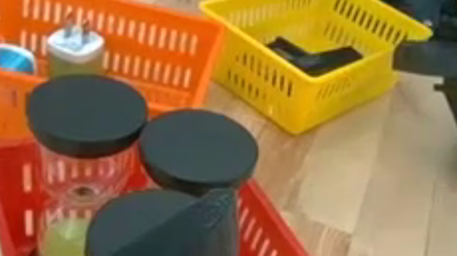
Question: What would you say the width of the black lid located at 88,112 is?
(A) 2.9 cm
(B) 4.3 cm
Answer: B

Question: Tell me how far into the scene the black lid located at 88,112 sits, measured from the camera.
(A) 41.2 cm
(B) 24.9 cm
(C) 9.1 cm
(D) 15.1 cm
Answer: B

